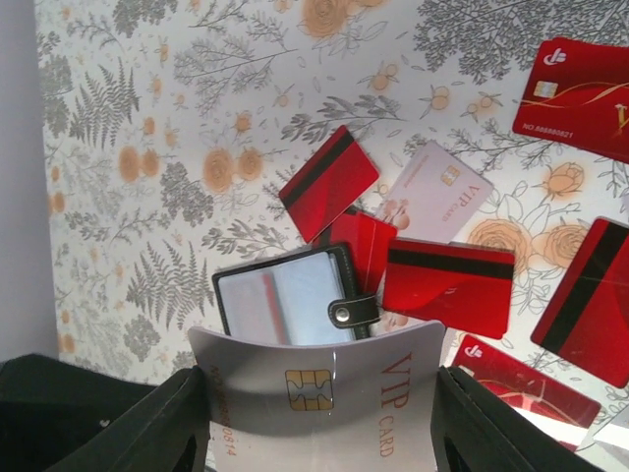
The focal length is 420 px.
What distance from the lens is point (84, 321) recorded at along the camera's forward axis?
1.894 feet

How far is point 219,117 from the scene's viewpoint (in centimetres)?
39.8

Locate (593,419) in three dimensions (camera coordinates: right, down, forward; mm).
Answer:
(167, 110, 248)

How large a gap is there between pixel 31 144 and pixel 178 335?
40.3cm

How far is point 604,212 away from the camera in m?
0.236

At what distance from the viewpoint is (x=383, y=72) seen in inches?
11.91

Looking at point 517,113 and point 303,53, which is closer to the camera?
point 517,113

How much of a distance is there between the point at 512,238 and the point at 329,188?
0.452 feet

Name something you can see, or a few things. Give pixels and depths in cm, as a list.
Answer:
- pale VIP card (321, 379): 8.2 cm
- scattered red credit cards (448, 286): 28.8 cm
- card holder (281, 300): 36.2 cm

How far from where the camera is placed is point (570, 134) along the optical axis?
0.788ft

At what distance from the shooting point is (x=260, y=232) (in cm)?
38.2

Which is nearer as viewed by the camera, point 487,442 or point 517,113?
point 487,442

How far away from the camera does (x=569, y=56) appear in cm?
23.8

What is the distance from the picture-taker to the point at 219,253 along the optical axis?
41.5 cm

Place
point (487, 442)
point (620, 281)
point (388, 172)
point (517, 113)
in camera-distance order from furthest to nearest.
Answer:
point (388, 172) > point (517, 113) > point (620, 281) > point (487, 442)

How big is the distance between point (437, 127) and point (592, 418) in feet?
0.669

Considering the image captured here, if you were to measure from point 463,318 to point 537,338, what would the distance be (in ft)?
0.150

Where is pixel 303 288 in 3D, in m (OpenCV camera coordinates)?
(-0.009, 0.043, 0.348)
